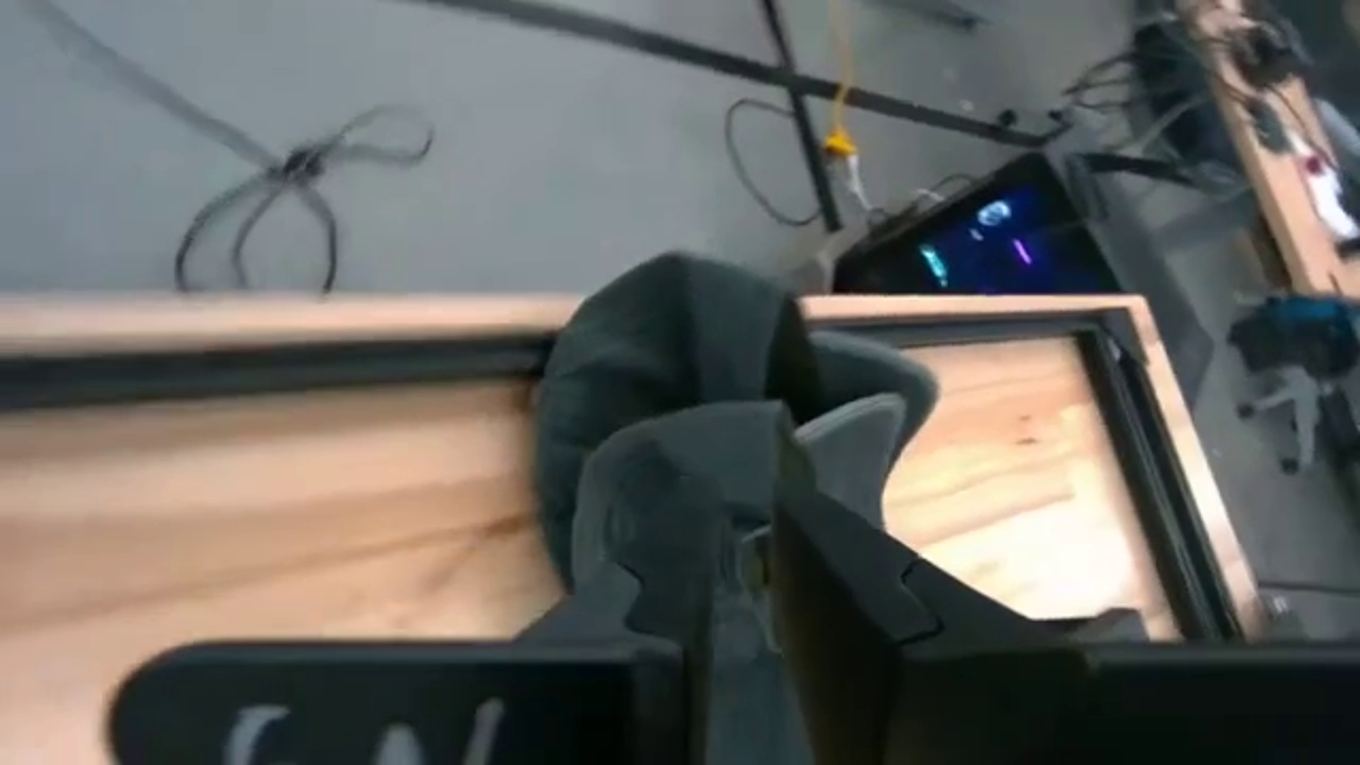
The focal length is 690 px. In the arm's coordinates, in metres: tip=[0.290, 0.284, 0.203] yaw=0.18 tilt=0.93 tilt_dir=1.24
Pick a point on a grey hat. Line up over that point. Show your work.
Grey hat: at (670, 351)
Spot straight below the gripper: (424, 623)
Gap right in the image ≈ 0.076 m
Gap up in the image ≈ 0.114 m
Image right, in the arm's axes = (cos(yaw), sin(yaw)) = (cos(0.18), sin(0.18)) = (0.984, 0.179)
Image up, in the arm's axes = (-sin(yaw), cos(yaw)) = (-0.179, 0.984)
Move = gap right × image right + gap up × image up = 0.076 × (0.984, 0.179) + 0.114 × (-0.179, 0.984) = (0.054, 0.126) m
Goal = tip + move = (0.290, 0.284) + (0.054, 0.126) = (0.344, 0.410) m
Length of the move = √(0.054² + 0.126²) = 0.137 m
Lined up to begin with (within 0.02 m)? 0.137 ≥ 0.02, so no
